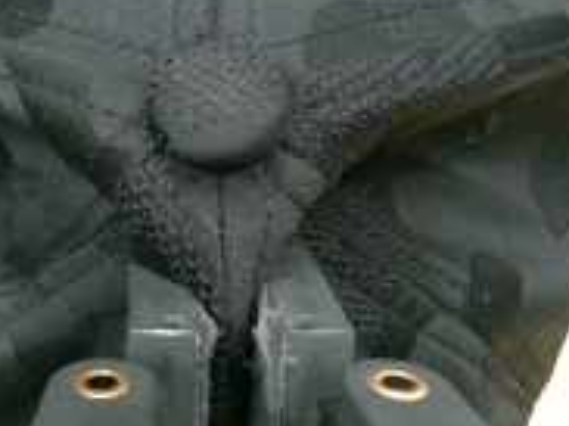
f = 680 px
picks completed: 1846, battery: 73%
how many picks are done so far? 1846 picks have been completed so far.
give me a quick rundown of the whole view A close-up of dark fabric with stitched seams meeting at a round, cloth-covered button. Two dark gripper jaws come in from the bottom, close to where the seams meet. A bit of a pale surface shows at the lower right.
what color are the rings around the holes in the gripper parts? They're a brassy gold color.
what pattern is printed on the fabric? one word Camouflage
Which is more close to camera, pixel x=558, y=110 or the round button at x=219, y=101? round button at x=219, y=101
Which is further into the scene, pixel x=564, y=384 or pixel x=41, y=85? pixel x=564, y=384
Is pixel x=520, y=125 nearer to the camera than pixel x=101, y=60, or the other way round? pixel x=101, y=60
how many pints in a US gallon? 8 pints
